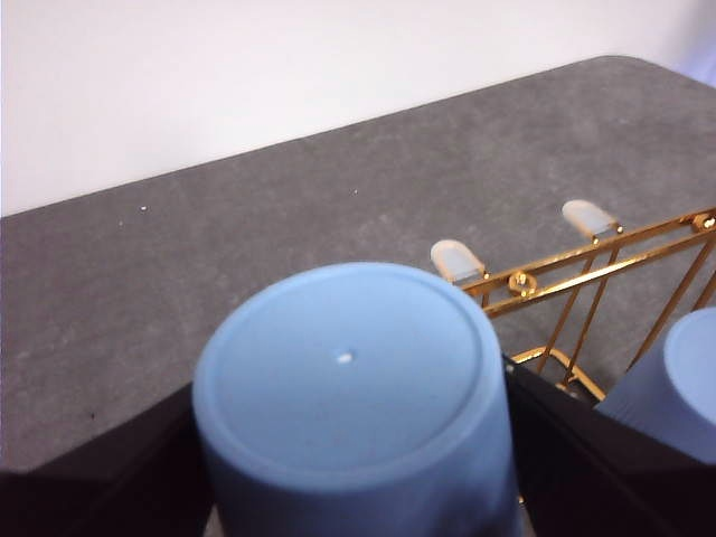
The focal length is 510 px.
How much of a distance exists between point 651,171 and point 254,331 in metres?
0.577

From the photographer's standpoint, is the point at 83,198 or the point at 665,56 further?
the point at 665,56

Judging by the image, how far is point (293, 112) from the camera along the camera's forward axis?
1.976ft

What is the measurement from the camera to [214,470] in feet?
0.292

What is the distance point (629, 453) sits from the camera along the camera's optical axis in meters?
0.082

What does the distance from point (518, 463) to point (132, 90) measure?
51.9 cm

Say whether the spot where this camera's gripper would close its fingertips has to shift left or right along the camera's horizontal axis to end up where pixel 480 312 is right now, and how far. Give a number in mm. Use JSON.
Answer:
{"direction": "right", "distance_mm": 22}

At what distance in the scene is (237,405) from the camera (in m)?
0.090

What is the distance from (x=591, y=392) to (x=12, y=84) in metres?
0.547

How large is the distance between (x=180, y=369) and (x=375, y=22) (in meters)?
0.428

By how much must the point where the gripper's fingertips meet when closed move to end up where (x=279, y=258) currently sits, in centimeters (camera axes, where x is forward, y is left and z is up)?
(35.2, 8.3, 3.7)

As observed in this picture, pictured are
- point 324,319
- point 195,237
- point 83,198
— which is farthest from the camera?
point 83,198

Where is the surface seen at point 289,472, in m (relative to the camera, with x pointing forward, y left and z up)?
(0.079, 0.012, -0.032)

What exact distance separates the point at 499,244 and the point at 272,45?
1.033 feet

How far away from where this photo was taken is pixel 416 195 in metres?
0.549

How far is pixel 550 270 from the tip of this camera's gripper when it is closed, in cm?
11.6

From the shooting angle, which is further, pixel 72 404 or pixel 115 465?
pixel 72 404

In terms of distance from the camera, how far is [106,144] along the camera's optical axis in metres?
0.523

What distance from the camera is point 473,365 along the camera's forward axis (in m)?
0.090

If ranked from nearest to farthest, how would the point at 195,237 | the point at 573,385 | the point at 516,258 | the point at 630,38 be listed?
the point at 573,385, the point at 516,258, the point at 195,237, the point at 630,38

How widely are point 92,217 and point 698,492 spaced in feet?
1.920

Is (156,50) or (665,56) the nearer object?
(156,50)

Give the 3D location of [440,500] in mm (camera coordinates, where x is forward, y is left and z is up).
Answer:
(81, -12, -37)

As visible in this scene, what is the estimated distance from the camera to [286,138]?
2.024ft

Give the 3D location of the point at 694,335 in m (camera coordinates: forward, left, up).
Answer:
(0.212, -0.136, -0.027)

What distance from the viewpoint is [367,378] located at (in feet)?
0.298

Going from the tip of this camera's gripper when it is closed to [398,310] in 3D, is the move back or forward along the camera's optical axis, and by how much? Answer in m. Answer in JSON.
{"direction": "back", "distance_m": 0.031}
